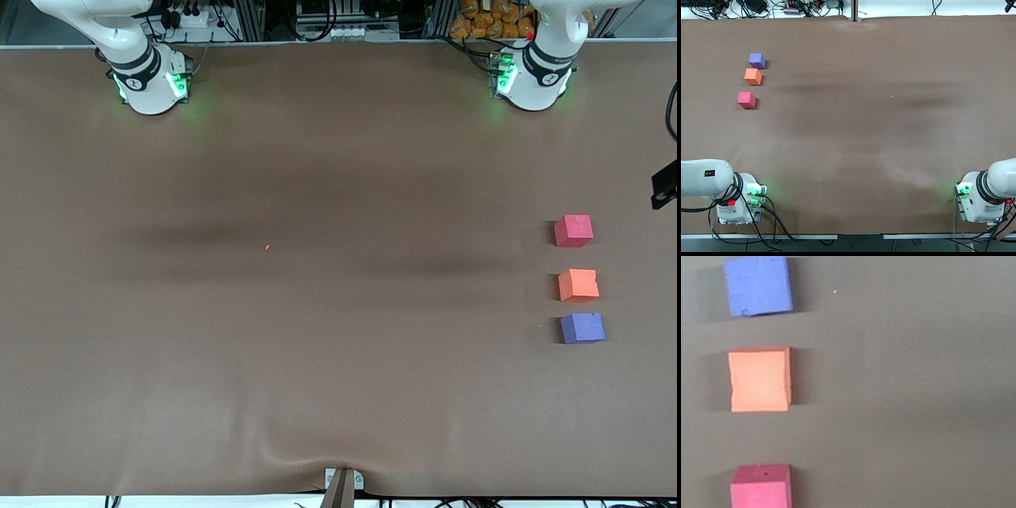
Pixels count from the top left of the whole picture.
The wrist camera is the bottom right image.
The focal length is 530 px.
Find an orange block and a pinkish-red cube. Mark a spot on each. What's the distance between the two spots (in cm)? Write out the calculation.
Orange block: at (762, 382), depth ≈ 55.0 cm
Pinkish-red cube: at (762, 499), depth ≈ 57.0 cm
Gap in the image plane ≈ 12.7 cm
Depth gap = 57.0 − 55.0 = 2.0 cm
Straight-line distance = √(gap in the image plane² + depth gap²) = √(12.7² + 2.0²) = 12.9 cm
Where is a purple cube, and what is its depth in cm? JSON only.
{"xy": [759, 285], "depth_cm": 53.3}
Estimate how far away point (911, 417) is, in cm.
60.6
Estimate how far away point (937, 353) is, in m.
0.595
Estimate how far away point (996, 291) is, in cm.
58.2
